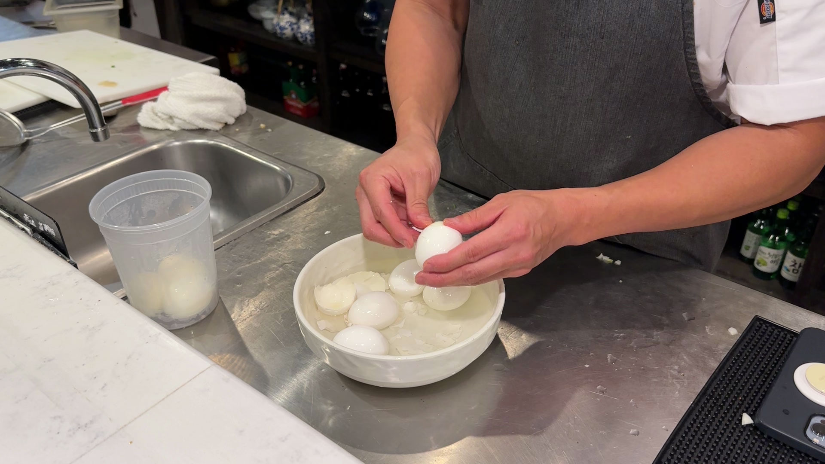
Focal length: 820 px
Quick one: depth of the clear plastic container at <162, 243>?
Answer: 777 millimetres
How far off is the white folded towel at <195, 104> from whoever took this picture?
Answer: 1183 millimetres
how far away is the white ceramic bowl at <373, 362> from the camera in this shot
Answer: 703 millimetres
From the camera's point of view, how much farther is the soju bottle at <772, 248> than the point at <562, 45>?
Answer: 803 millimetres
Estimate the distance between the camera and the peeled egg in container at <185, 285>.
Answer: 807 millimetres
